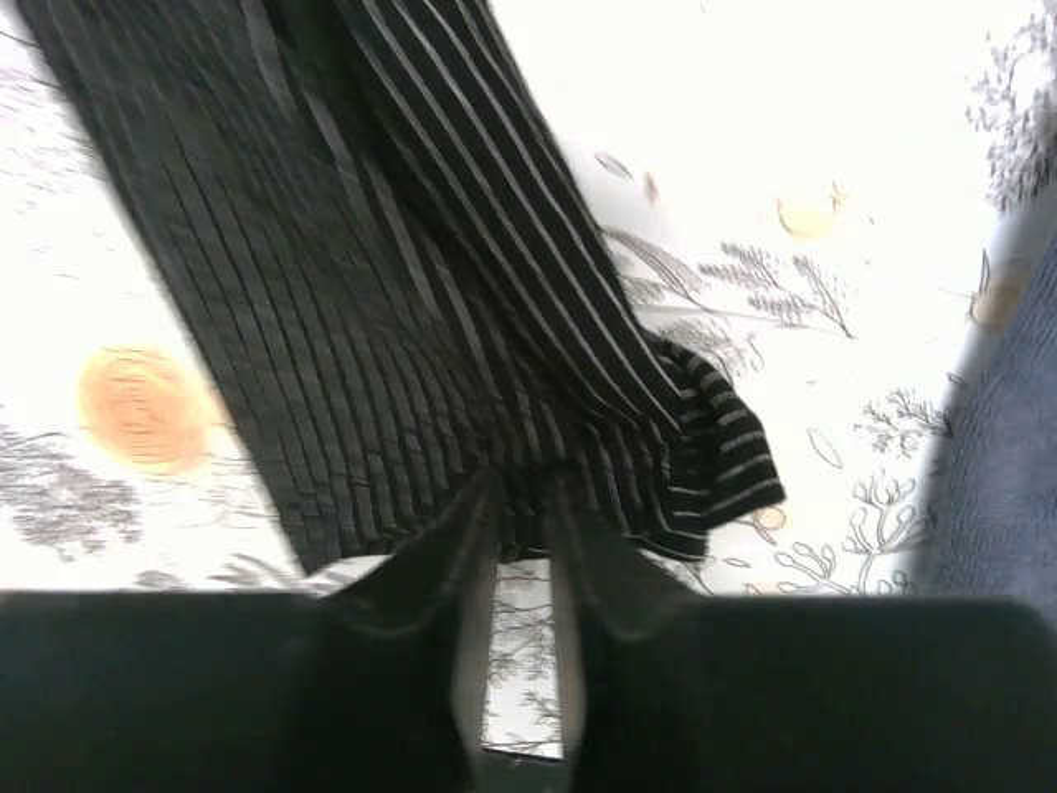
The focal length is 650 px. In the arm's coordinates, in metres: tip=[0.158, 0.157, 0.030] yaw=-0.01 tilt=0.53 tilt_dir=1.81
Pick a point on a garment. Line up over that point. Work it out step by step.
Garment: pixel (996, 527)
Where the gripper would land: (523, 485)
Offset right in the picture: about 0.106 m
Offset up in the picture: about -0.006 m
Picture right, in the arm's axes = (cos(yaw), sin(yaw)) = (cos(-0.01), sin(-0.01)) = (1.000, -0.010)
Picture up, in the arm's axes = (-sin(yaw), cos(yaw)) = (0.010, 1.000)
Move = offset right * picture right + offset up * picture up = 0.106 * (1.000, -0.010) + (-0.006) * (0.010, 1.000) = (0.106, -0.007) m
New position = tip + move = (0.158, 0.157) + (0.106, -0.007) = (0.264, 0.150) m
Length of the move = sqrt(0.106^2 + (-0.007)^2) = 0.106 m
Already lined up (within 0.02 m)? 0.106 >= 0.02, so no
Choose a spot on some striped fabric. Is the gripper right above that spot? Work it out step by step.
Striped fabric: pixel (339, 172)
Where the gripper would land: (523, 485)
Offset right in the picture: about -0.039 m
Offset up in the picture: about 0.069 m
Picture right, in the arm's axes = (cos(yaw), sin(yaw)) = (cos(-0.01), sin(-0.01)) = (1.000, -0.010)
Picture up, in the arm's axes = (-sin(yaw), cos(yaw)) = (0.010, 1.000)
Move = offset right * picture right + offset up * picture up = -0.039 * (1.000, -0.010) + 0.069 * (0.010, 1.000) = (-0.038, 0.069) m
New position = tip + move = (0.158, 0.157) + (-0.038, 0.069) = (0.120, 0.226) m
Length of the move = sqrt((-0.038)^2 + 0.069^2) = 0.079 m
Lined up (within 0.02 m)? 0.079 >= 0.02, so no
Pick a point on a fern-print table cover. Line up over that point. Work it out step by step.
Fern-print table cover: pixel (813, 177)
Where the gripper would land: (523, 485)
Offset right in the picture: about 0.059 m
Offset up in the picture: about 0.068 m
Picture right, in the arm's axes = (cos(yaw), sin(yaw)) = (cos(-0.01), sin(-0.01)) = (1.000, -0.010)
Picture up, in the arm's axes = (-sin(yaw), cos(yaw)) = (0.010, 1.000)
Move = offset right * picture right + offset up * picture up = 0.059 * (1.000, -0.010) + 0.068 * (0.010, 1.000) = (0.060, 0.067) m
New position = tip + move = (0.158, 0.157) + (0.060, 0.067) = (0.218, 0.224) m
Length of the move = sqrt(0.060^2 + 0.067^2) = 0.090 m
Already lined up (within 0.02 m)? 0.090 >= 0.02, so no
